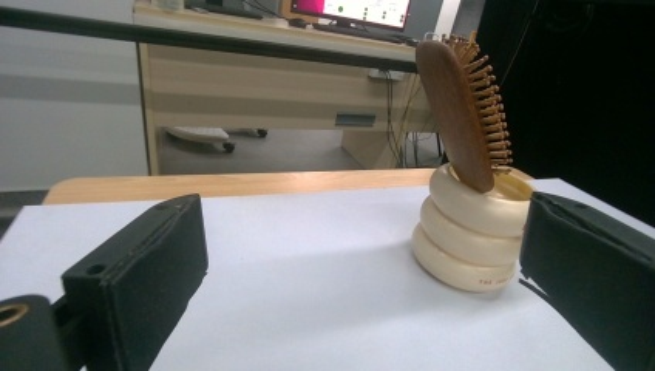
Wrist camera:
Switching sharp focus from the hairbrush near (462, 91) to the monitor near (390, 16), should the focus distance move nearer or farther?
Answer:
farther
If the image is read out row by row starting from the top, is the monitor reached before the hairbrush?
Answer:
yes
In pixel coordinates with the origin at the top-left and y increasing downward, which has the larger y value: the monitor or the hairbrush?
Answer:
the hairbrush
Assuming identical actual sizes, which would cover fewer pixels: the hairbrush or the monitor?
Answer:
the monitor
